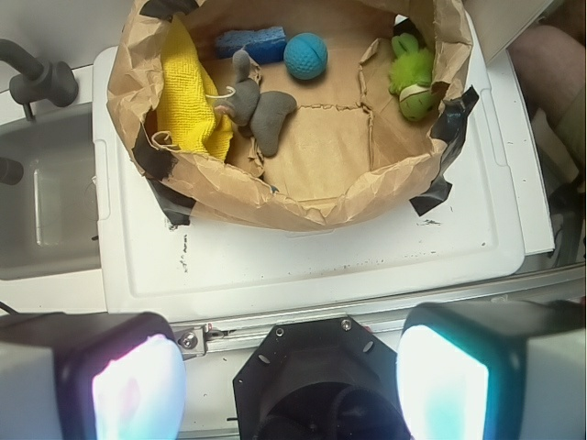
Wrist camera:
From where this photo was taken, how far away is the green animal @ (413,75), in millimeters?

266 mm

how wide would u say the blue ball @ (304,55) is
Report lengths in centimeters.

4.0 cm

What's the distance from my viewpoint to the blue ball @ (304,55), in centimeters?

26.8 cm

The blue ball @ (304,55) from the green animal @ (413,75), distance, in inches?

3.9 in

